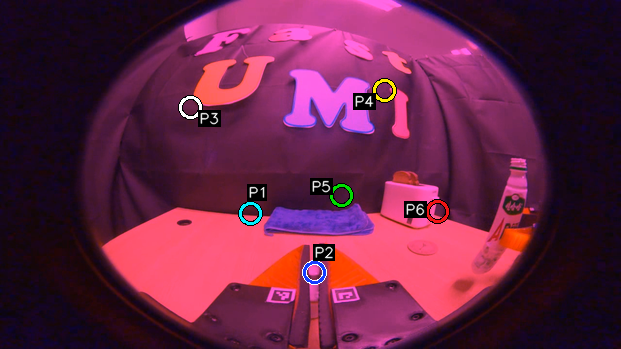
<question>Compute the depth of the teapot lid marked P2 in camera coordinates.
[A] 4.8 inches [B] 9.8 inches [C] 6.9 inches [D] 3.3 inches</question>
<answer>[D]</answer>
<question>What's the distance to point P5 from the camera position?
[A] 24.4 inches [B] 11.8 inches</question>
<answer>[A]</answer>
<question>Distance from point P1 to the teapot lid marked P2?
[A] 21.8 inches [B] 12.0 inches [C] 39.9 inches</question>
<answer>[A]</answer>
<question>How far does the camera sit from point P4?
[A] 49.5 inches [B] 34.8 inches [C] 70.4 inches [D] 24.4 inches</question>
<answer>[D]</answer>
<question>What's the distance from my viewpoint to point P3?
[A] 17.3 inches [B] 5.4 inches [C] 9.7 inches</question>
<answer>[A]</answer>
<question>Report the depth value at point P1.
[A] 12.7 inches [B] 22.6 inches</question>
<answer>[B]</answer>
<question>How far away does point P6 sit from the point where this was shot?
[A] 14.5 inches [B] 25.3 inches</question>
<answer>[B]</answer>
